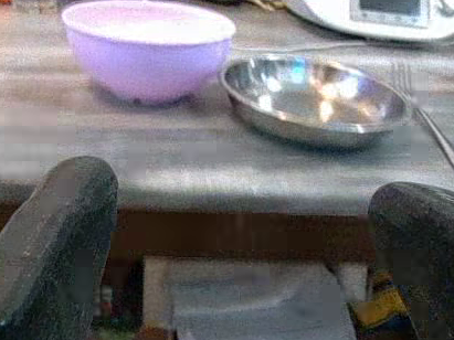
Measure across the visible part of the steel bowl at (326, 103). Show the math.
Real size ≈ 14.6 cm
Endpoints: (228, 92), (410, 113)
Apparent size = √((410 - 228)² + (113 - 92)²) = 183 px
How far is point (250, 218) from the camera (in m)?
0.287
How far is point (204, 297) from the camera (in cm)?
78.4
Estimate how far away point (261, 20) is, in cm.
69.7
